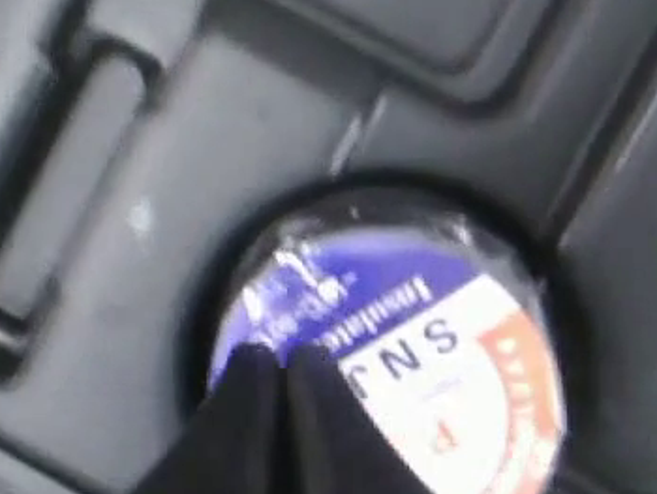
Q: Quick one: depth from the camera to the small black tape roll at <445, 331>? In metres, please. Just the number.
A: 0.128
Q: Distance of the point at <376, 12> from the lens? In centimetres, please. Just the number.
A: 14.4
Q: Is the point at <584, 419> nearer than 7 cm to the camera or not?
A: No.
